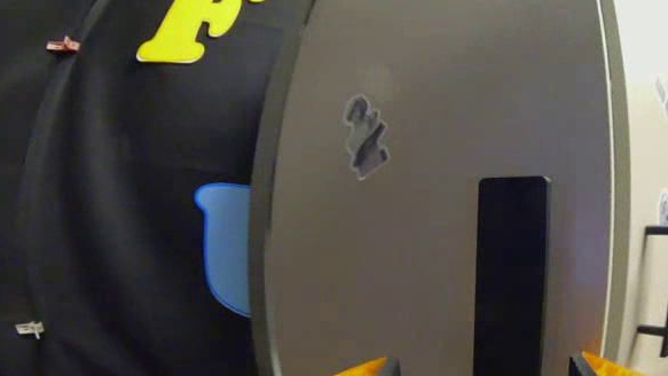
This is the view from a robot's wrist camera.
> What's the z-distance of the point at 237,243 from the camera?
About 708 millimeters.
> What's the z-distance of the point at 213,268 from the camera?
About 697 millimeters.
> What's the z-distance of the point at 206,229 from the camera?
About 703 millimeters.
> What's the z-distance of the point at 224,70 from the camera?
About 737 millimeters.
